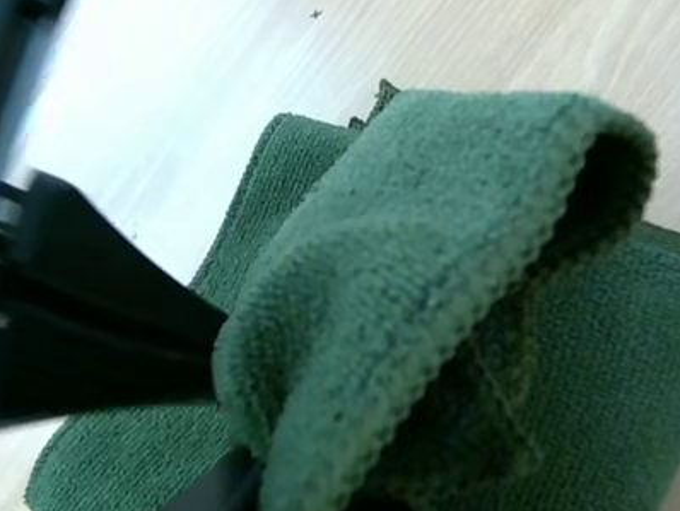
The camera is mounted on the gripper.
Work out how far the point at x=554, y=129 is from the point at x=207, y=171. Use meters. My estimate is 0.215 m.
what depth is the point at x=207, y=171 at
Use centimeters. Roughly 28.2 cm from the viewpoint.
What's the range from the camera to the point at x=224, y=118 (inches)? It's 11.3 in away.
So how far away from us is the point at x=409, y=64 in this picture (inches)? Somewhere near 10.0 in.
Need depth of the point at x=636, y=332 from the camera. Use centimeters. About 14.5 cm.
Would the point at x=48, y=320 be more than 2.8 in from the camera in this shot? Yep.
